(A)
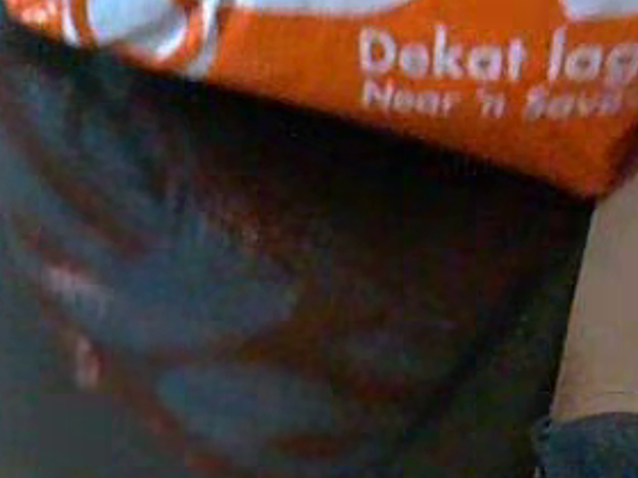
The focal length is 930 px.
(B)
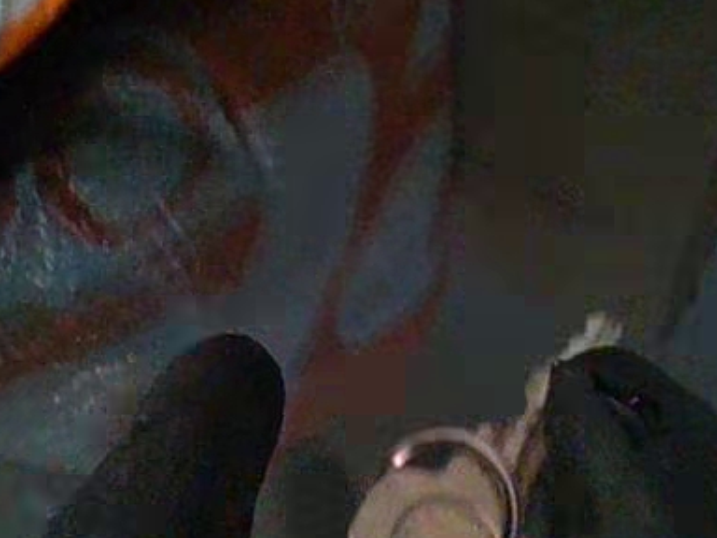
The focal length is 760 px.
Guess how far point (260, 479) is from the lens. 88 millimeters
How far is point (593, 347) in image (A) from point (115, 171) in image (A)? 198 millimeters
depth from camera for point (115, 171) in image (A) 383 millimeters
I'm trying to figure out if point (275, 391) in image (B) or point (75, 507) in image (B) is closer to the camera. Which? Point (75, 507) in image (B)
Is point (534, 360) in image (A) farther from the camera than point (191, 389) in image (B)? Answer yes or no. Yes
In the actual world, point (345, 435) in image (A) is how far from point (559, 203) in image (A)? 148 millimeters
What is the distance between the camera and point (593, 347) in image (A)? 323 millimeters
